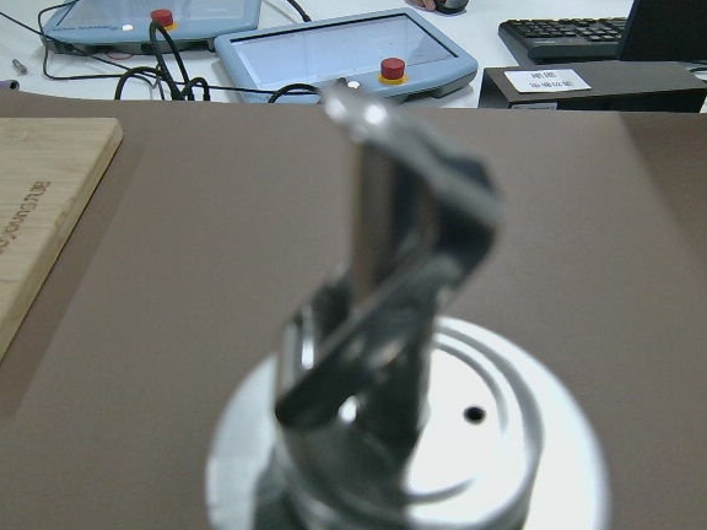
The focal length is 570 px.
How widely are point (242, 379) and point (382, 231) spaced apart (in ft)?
0.547

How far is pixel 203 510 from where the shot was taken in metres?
0.231

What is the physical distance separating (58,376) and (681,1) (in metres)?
0.526

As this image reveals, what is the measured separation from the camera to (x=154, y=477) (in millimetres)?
241

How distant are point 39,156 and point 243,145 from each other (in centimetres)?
13.7

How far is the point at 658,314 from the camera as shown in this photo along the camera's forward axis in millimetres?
309

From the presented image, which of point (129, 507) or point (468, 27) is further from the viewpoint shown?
point (468, 27)

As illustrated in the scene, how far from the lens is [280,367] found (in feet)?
0.561

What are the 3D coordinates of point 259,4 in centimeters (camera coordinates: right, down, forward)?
(-14.4, -40.0, 87.9)

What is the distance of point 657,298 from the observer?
1.043 ft

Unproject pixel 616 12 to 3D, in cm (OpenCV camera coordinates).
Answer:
(44.2, -42.3, 94.3)

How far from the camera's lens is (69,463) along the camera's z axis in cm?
24.6

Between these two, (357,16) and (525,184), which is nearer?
(525,184)

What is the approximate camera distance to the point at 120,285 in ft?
1.067

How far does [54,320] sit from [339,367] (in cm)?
22.3

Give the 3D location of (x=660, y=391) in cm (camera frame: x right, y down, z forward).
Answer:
(15.0, 6.2, 27.2)

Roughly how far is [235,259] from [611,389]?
0.715 ft

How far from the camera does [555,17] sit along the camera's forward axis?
0.921 m

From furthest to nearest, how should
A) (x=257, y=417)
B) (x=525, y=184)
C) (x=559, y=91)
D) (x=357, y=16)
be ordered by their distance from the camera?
(x=357, y=16)
(x=559, y=91)
(x=525, y=184)
(x=257, y=417)

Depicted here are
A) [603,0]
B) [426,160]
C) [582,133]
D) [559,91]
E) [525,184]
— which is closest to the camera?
[426,160]

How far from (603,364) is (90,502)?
244 mm

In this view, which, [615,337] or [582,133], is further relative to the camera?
[582,133]

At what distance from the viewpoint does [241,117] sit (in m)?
0.464
